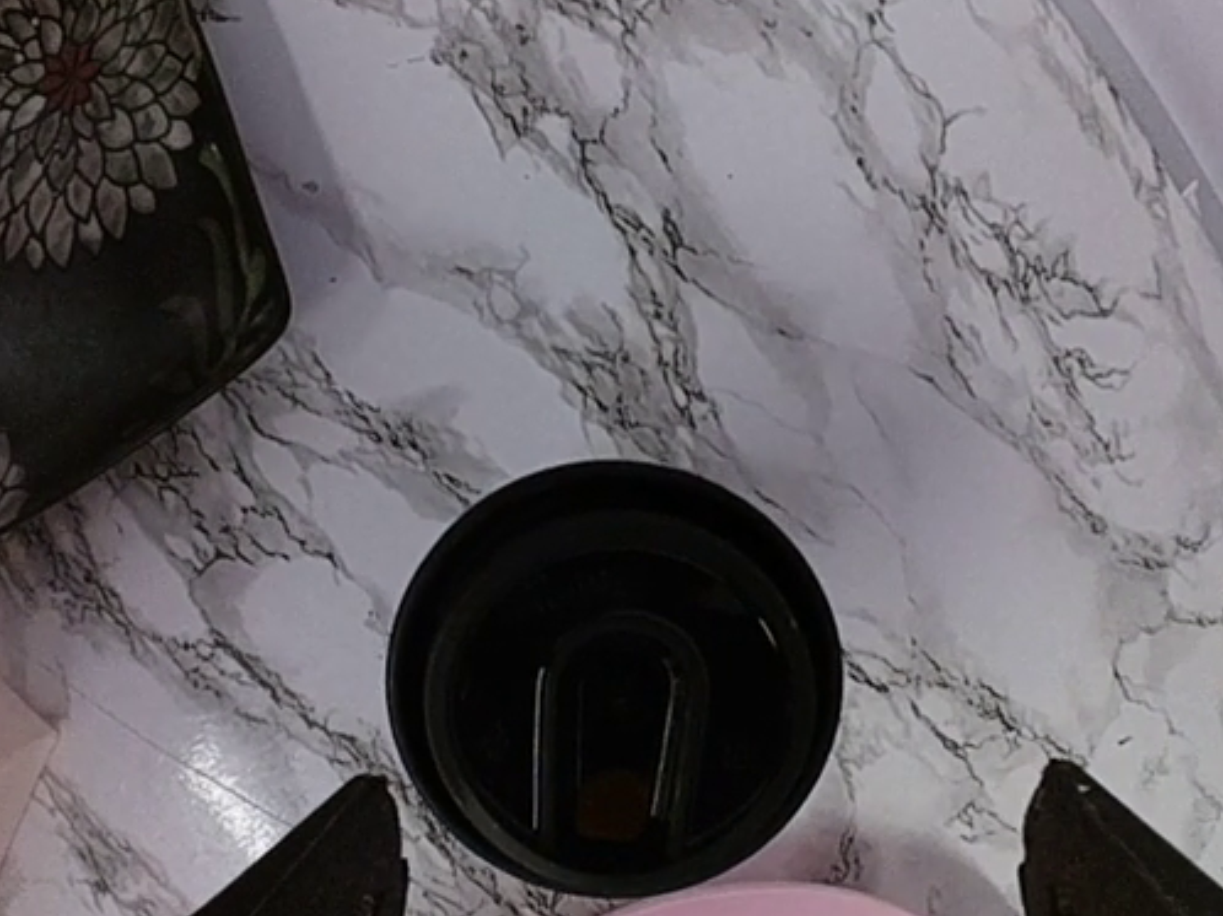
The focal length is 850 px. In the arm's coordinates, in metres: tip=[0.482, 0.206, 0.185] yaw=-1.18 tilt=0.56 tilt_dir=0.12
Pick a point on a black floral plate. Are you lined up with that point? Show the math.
Black floral plate: at (114, 281)
Where the gripper would land: (666, 715)
Error right in the picture ~ -0.172 m
Error up in the picture ~ 0.105 m
Picture right, in the arm's axes = (cos(yaw), sin(yaw)) = (cos(-1.18), sin(-1.18)) = (0.381, -0.925)
Picture up, in the arm's axes = (-sin(yaw), cos(yaw)) = (0.925, 0.381)
Move = error right * picture right + error up * picture up = -0.172 * (0.381, -0.925) + 0.105 * (0.925, 0.381) = (0.032, 0.199) m
Target = tip + move = (0.482, 0.206) + (0.032, 0.199) = (0.514, 0.405) m
Distance to move = sqrt(0.032**2 + 0.199**2) = 0.202 m
Lined up (within 0.02 m)? 0.202 >= 0.02, so no
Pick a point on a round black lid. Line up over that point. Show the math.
Round black lid: at (615, 656)
Where the gripper would land: (666, 715)
Error right in the picture ~ -0.008 m
Error up in the picture ~ 0.011 m
Picture right, in the arm's axes = (cos(yaw), sin(yaw)) = (cos(-1.18), sin(-1.18)) = (0.381, -0.925)
Picture up, in the arm's axes = (-sin(yaw), cos(yaw)) = (0.925, 0.381)
Move = error right * picture right + error up * picture up = -0.008 * (0.381, -0.925) + 0.011 * (0.925, 0.381) = (0.007, 0.012) m
Target = tip + move = (0.482, 0.206) + (0.007, 0.012) = (0.489, 0.218) m
Distance to move = sqrt(0.007**2 + 0.012**2) = 0.014 m
Already lined up (within 0.02 m)? 0.014 < 0.02, so yes
